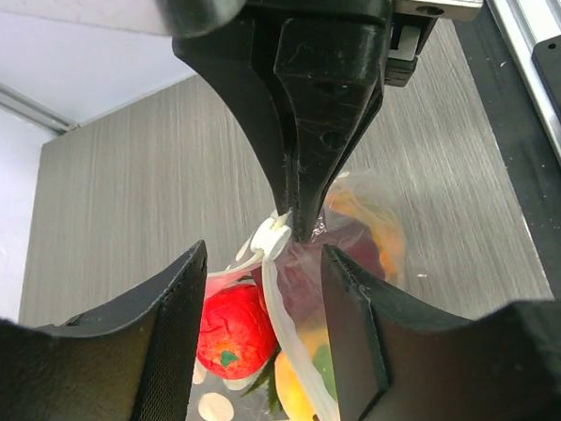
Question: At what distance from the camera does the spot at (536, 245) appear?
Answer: 32.3 cm.

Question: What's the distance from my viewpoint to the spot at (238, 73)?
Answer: 9.6 cm.

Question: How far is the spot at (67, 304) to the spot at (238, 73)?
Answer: 56.0 cm.

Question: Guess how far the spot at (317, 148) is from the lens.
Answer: 12.1 cm.

